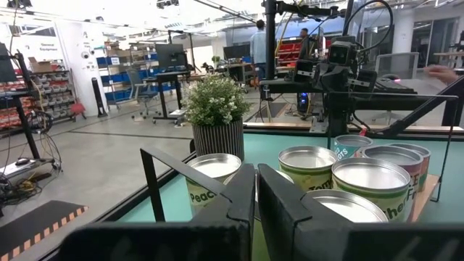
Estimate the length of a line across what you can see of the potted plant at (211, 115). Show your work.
Real span ≈ 13.8 cm
Endpoints: (185, 113), (241, 118)
Span in pixels = √((241 − 185)² + (118 − 113)²) = 56 px
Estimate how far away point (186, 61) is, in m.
4.45
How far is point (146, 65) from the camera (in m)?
5.42
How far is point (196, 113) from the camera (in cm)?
55.1
